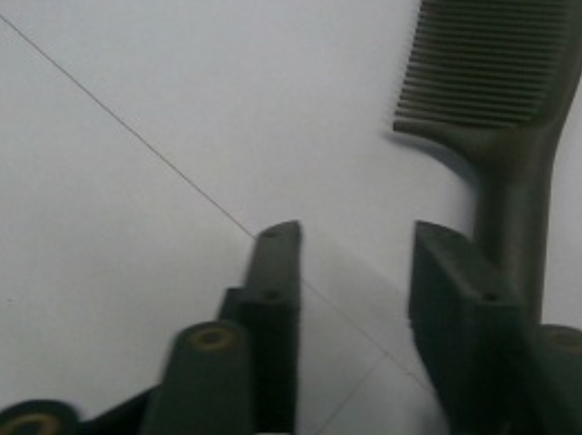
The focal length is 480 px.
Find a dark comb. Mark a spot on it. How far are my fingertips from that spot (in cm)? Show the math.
Where the fingertips would meet: at (350, 267), depth ≈ 11.2 cm
Dark comb: at (505, 23), depth ≈ 14.5 cm
Ahead = object depth − fingertip depth = 14.5 − 11.2 = 3.3 cm
Right of the fingertips ≈ 4.9 cm
Down from the fingertips ≈ -7.2 cm
Distance = √(ahead² + right² + down²) = √(3.3² + 4.9² + (-7.2)²) = 9.3 cm
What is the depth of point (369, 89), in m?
0.15
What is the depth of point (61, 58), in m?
0.16
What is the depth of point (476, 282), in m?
0.08
